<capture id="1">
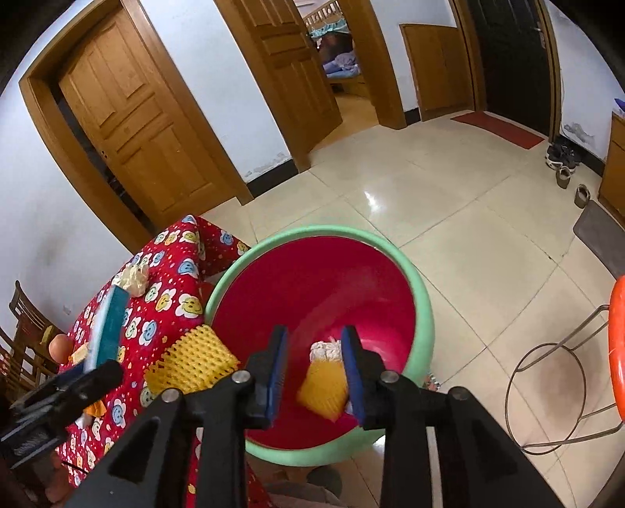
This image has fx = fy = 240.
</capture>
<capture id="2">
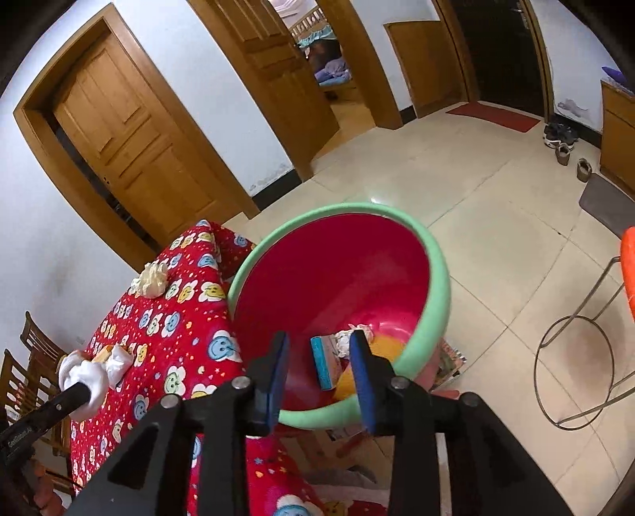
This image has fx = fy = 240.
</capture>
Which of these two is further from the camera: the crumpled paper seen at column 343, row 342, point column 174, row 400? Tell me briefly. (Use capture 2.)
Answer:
It would be the crumpled paper seen at column 343, row 342.
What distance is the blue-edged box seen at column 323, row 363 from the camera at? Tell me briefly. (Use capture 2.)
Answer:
It's about 369 mm away.
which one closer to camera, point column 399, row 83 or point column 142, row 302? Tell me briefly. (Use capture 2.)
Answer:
Point column 142, row 302.
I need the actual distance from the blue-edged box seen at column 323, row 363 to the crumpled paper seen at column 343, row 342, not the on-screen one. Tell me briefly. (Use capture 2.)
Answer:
Estimated: 59 mm.
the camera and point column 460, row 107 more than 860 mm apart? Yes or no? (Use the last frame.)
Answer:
Yes
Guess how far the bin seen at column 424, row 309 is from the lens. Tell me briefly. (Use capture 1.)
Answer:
159 mm.
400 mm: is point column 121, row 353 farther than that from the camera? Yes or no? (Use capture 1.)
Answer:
No
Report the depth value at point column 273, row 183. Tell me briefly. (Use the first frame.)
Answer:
Maybe 1530 mm.
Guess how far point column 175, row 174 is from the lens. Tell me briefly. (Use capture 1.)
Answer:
Depth: 1432 mm.
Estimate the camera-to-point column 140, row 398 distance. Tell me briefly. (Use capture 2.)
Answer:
I'd say 202 mm.
